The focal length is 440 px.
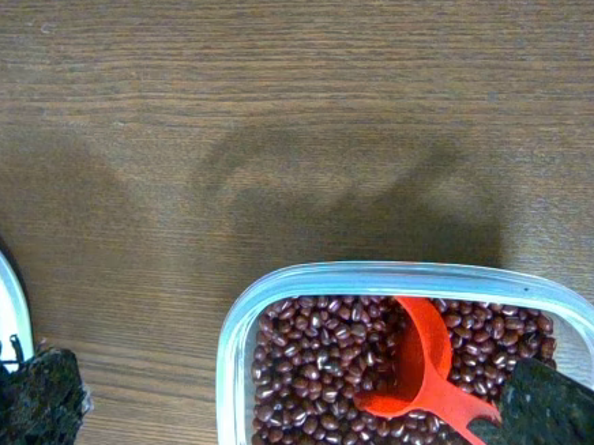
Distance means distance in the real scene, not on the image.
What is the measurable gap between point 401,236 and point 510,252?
57 millimetres

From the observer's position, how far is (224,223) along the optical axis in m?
0.253

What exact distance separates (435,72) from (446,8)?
32 millimetres

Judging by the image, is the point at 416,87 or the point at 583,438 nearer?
the point at 583,438

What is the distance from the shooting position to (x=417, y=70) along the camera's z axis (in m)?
0.226

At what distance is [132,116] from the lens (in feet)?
0.826

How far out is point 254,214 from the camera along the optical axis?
0.250 metres

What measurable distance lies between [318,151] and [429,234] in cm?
7.5

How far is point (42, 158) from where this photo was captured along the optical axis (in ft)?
0.864

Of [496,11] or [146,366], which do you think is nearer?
[496,11]

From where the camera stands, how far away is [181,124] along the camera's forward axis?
248 mm

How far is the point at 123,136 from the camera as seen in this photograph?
0.254 metres

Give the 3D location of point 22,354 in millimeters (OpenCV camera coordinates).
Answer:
(-164, 79, 264)

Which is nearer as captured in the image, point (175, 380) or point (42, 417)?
point (42, 417)

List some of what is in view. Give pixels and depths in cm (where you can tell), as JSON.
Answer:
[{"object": "red scoop", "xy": [425, 372], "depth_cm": 18.5}, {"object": "clear plastic container", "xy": [241, 327]}]

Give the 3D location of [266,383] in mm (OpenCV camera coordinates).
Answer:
(-14, 72, 200)

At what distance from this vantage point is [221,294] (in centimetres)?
26.0

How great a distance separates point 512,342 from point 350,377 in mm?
75
